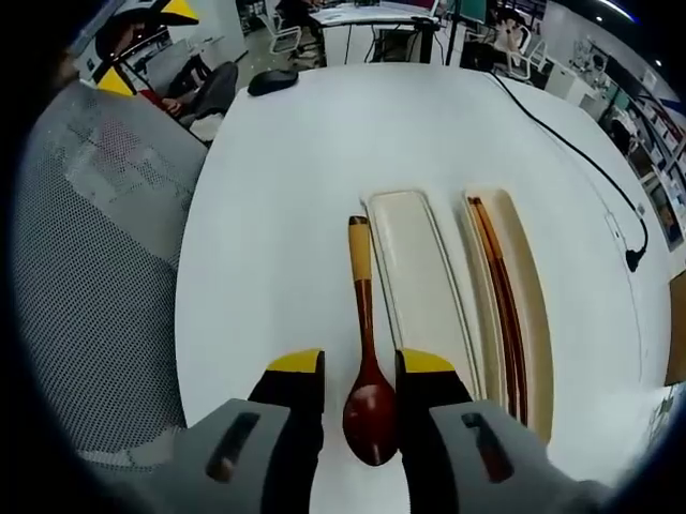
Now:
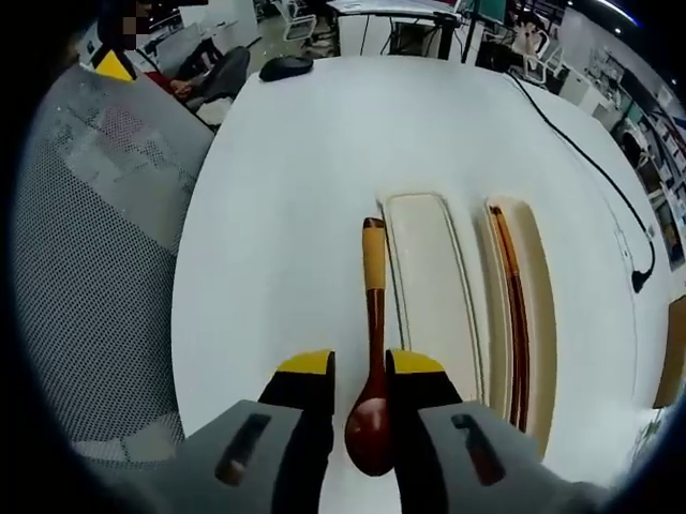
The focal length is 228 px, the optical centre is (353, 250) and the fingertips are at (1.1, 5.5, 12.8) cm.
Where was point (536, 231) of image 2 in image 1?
[517, 220]
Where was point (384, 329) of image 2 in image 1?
[373, 317]
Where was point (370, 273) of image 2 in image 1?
[357, 267]
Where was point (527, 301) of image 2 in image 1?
[515, 287]
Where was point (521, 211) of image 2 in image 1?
[502, 201]
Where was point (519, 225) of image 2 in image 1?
[501, 215]
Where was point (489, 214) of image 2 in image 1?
[467, 205]
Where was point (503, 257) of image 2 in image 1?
[484, 244]
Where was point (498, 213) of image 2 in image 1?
[478, 203]
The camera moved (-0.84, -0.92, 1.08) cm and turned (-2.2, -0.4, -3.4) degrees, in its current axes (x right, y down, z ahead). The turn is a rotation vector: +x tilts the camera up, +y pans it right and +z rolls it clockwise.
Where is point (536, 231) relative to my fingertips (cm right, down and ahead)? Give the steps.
Match in image 1: (517, 220)
Lens distortion: too large to triangulate
Estimated depth ≈ 14.1 cm
Right of the camera ≈ 14.9 cm
Down from the camera ≈ -1.5 cm
Offset = (right, down, depth) - fingertips = (14.9, -1.5, 14.1) - (1.1, 5.5, 12.8) = (13.8, -7.0, 1.3) cm
Would closing now pinch that exact spot? no
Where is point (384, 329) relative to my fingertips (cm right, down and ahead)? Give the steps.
Match in image 1: (373, 317)
Lens distortion: too large to triangulate
Estimated depth ≈ 14.1 cm
Right of the camera ≈ 2.0 cm
Down from the camera ≈ 5.1 cm
Offset = (right, down, depth) - fingertips = (2.0, 5.1, 14.1) - (1.1, 5.5, 12.8) = (0.9, -0.4, 1.3) cm
Would closing now pinch that exact spot? maybe
